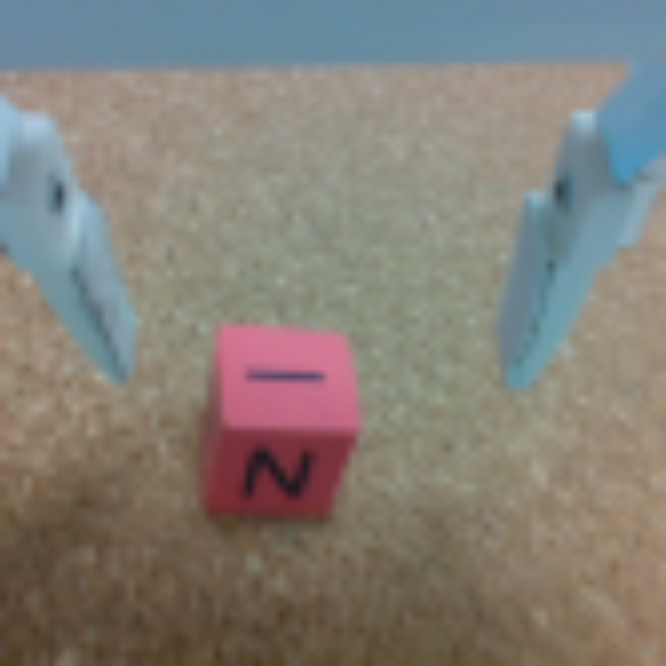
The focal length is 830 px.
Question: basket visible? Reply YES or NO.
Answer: NO

Question: Has the spot at column 440, row 511 got more than 40 cm of space between it and the camera? Reply YES or NO.
Answer: NO

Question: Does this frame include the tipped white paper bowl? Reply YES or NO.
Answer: NO

Question: Any block in view? Reply YES or NO.
Answer: YES

Question: what is distance of the spot at column 368, row 432 to the camera
Answer: approx. 24.9 cm

